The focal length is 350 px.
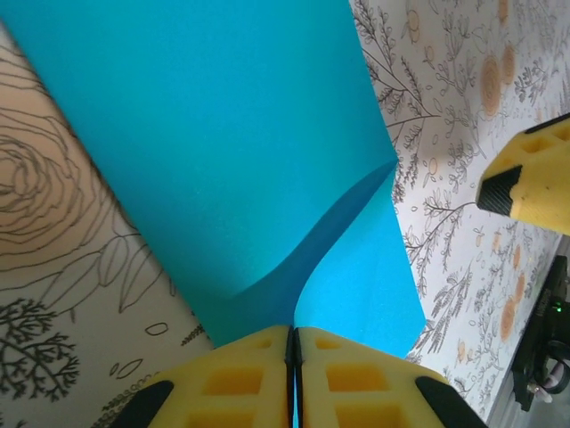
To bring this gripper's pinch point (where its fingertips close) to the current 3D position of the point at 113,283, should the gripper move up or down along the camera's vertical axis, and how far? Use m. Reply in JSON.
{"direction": "up", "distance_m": 0.019}

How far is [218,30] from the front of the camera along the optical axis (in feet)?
0.291

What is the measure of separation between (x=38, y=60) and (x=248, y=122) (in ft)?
0.159

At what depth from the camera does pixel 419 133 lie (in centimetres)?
16.7

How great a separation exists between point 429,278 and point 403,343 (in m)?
0.040

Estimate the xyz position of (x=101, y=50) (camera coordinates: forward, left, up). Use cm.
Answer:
(7.1, 3.8, 3.4)

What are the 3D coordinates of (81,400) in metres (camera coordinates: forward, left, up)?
(0.074, 0.045, -0.040)

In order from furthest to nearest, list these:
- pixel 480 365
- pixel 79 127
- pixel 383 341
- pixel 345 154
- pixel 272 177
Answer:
pixel 480 365 > pixel 383 341 > pixel 345 154 > pixel 272 177 > pixel 79 127

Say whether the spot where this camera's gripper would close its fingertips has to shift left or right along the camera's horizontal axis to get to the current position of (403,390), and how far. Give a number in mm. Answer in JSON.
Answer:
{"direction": "right", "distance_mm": 18}

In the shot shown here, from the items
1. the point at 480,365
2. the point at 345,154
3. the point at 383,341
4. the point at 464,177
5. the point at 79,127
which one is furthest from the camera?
the point at 480,365

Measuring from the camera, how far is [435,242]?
190mm

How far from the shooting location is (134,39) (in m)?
0.075

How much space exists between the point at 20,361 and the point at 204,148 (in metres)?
0.059

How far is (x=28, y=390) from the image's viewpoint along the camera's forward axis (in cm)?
6.8

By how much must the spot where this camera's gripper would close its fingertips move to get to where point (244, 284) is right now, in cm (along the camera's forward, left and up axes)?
(0.7, 1.4, 1.4)

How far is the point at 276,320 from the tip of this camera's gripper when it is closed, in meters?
0.017

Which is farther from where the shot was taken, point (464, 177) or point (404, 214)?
point (464, 177)

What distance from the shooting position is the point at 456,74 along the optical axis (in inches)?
7.51

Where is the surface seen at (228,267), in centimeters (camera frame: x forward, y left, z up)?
(9.6, 1.7, -1.5)

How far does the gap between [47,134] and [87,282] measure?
3.1 centimetres

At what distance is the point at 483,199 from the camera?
0.147m

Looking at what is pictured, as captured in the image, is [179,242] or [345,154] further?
[345,154]

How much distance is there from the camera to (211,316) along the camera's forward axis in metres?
0.094

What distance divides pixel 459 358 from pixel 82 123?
0.830 feet

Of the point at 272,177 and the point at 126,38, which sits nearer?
the point at 126,38

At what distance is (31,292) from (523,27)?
345mm

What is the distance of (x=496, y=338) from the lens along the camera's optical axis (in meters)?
0.287
